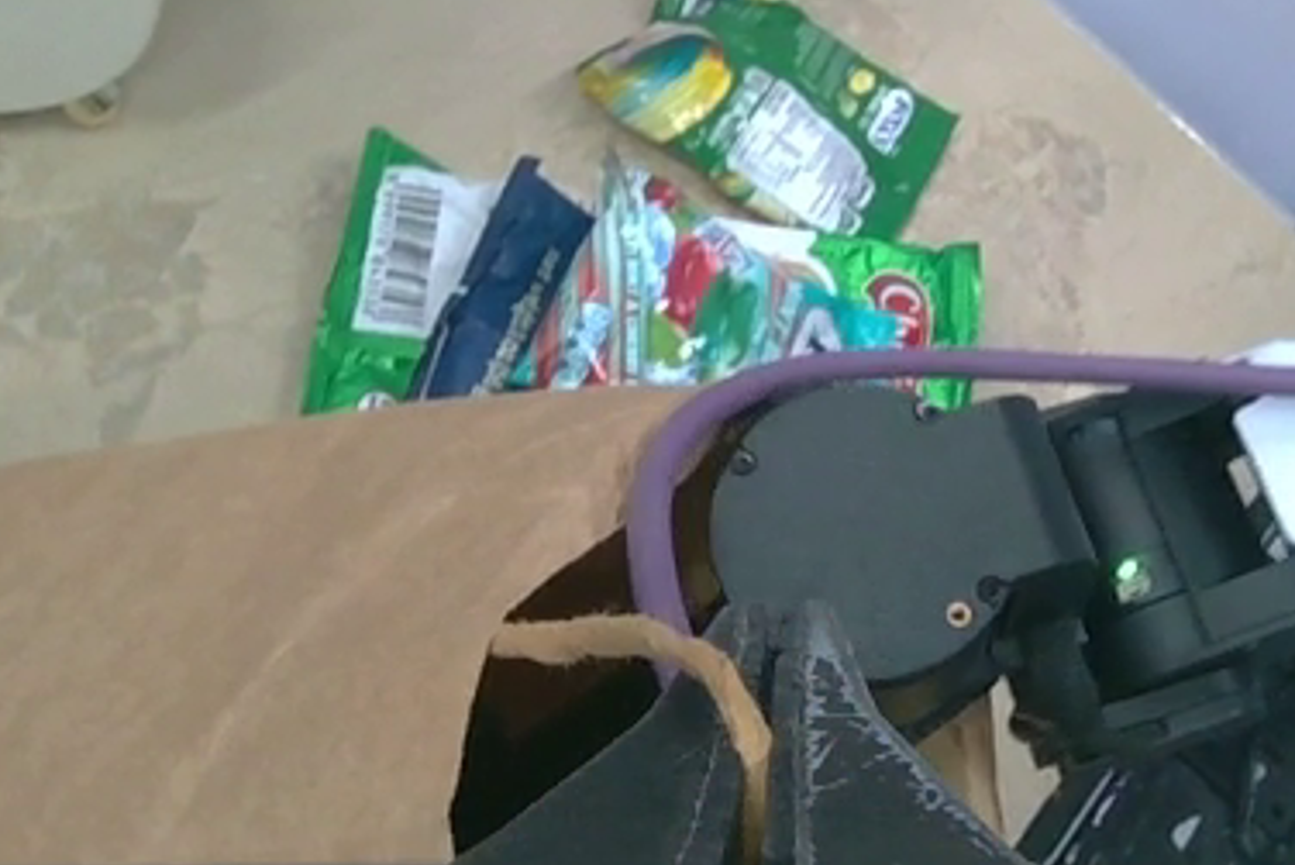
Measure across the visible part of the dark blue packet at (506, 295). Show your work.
Actual size ~ 3.6 cm
Edge pixels: (463, 274), (543, 314)
Size in the image = sqrt((543 - 463)**2 + (314 - 274)**2) = 89 px
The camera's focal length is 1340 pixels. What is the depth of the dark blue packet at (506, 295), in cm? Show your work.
Depth = focal length * actual size / size in the image = 1340 * 3.6 / 89 = 54.2 cm
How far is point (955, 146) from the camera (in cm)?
73.8
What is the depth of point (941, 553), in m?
0.24
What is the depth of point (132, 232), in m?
0.54
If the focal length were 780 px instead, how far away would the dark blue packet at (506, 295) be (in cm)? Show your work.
Depth = focal length * actual size / size in the image = 780 * 3.6 / 89 = 31.6 cm
